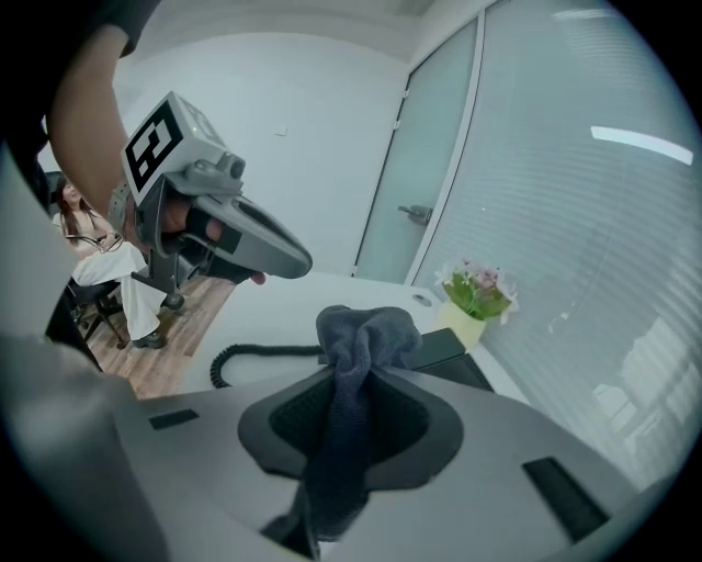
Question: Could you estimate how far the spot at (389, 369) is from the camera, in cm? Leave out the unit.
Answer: 9.8

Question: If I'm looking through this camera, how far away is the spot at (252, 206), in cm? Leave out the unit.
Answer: 14.8

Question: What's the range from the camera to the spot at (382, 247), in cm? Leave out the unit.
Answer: 115.0

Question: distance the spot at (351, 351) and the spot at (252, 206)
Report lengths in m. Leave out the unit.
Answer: 0.166

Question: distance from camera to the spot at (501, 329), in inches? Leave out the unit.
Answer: 13.3

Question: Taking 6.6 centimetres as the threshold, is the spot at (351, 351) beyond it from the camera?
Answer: yes

